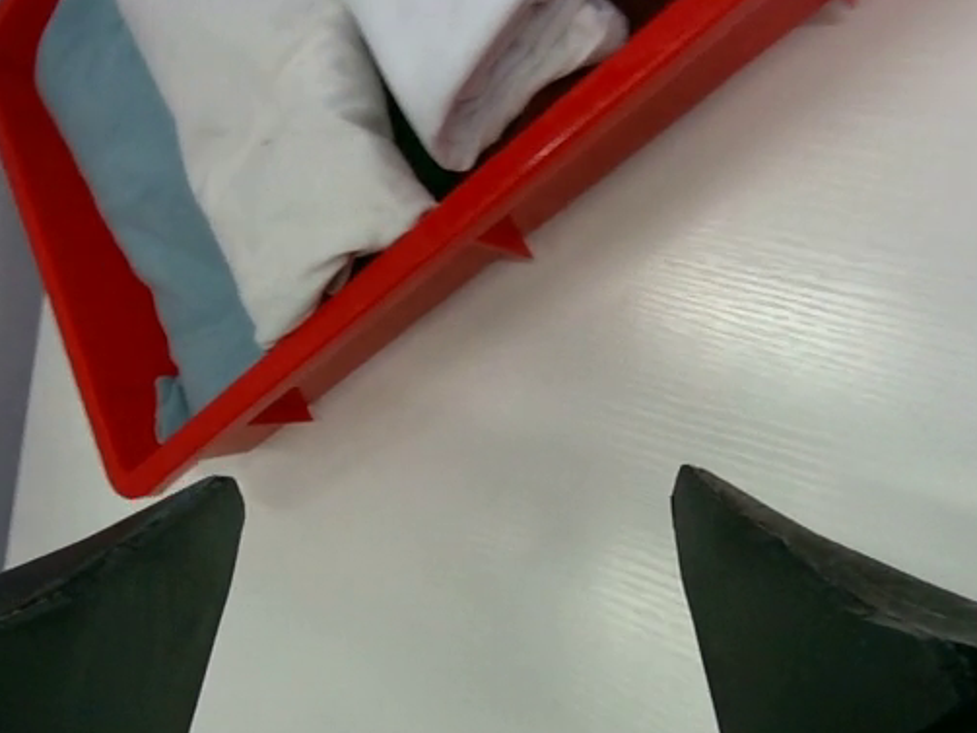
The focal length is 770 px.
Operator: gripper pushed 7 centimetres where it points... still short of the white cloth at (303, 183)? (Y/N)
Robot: Y
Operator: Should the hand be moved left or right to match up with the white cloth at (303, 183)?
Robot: left
